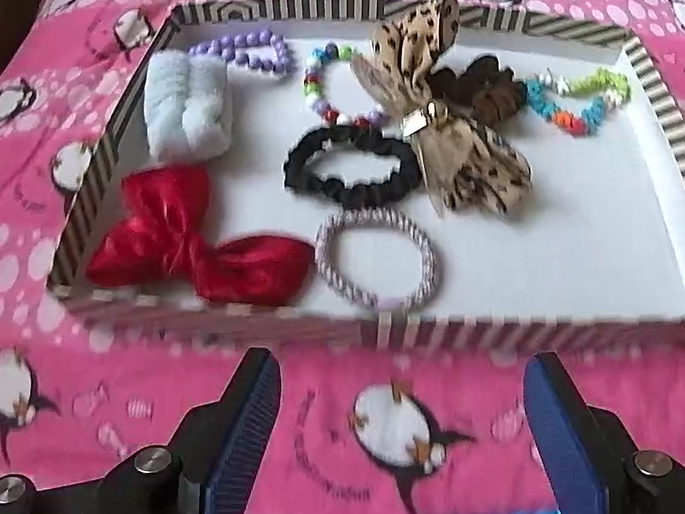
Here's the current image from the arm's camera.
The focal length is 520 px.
If a robot asked for the item further right, in the camera's view, chose wrongly, which did it take, the leopard-print bow scrunchie seen at x=469, y=165 or the black scrunchie seen at x=366, y=138? Answer in JSON.
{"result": "the black scrunchie"}
Which side of the leopard-print bow scrunchie seen at x=469, y=165, right or left as the camera sees it, would you poke so that it slides farther from the black scrunchie seen at x=366, y=138? Answer in JSON.
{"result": "left"}
Which way should I push the red bow to get it closer to the brown scrunchie seen at x=488, y=90: left or right, from the camera's view? Answer in JSON.
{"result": "right"}
In a photo editor, should I drag the brown scrunchie seen at x=488, y=90 left or right to bring it horizontally closer to the red bow? Answer in JSON.
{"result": "left"}
